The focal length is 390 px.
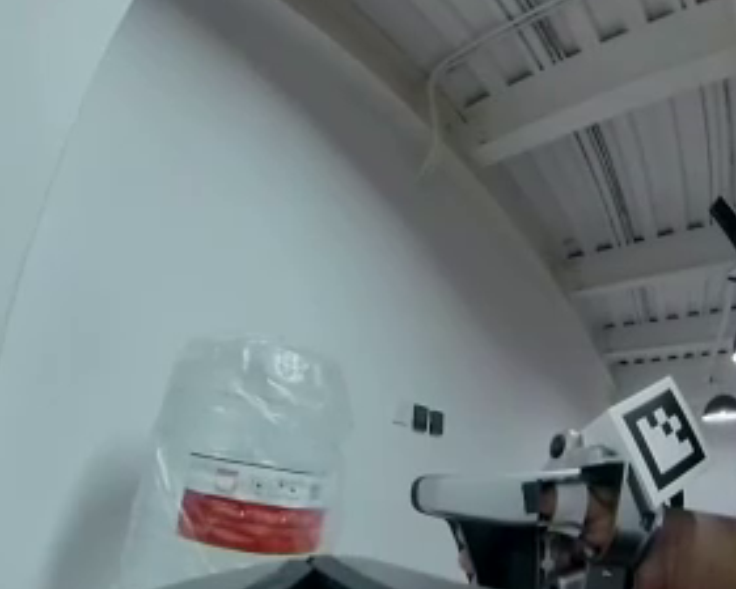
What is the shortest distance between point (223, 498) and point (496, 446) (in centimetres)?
167.0

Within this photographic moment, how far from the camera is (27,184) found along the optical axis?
1.249 feet

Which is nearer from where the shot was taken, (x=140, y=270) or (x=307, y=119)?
(x=140, y=270)

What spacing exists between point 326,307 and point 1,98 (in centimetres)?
88.4

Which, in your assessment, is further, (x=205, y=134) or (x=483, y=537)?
(x=205, y=134)

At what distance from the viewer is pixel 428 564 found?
1.32 metres

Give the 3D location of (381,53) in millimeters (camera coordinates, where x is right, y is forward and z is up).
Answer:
(107, 1661, 1009)

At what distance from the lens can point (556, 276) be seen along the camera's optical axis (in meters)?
2.80

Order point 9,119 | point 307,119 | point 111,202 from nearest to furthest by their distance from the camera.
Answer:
point 9,119 → point 111,202 → point 307,119

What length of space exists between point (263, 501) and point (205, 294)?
1.805ft

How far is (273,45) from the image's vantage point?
1224 mm

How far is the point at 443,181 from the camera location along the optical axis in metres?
1.81

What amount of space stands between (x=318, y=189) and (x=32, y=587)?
1.20m

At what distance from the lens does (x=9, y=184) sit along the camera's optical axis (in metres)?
0.36

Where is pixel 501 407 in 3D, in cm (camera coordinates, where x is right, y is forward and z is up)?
(63.5, 187.5, -49.7)

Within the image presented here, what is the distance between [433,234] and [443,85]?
81.4 centimetres

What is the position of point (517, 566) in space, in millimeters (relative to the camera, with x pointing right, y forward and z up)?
(131, 278, -200)

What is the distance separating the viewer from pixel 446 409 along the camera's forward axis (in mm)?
1509

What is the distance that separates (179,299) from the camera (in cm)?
76.5

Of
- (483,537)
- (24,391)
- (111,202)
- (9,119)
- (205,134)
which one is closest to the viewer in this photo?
(483,537)

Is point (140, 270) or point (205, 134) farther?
point (205, 134)

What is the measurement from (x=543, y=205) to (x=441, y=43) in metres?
1.22

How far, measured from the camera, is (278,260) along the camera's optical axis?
101.8 centimetres
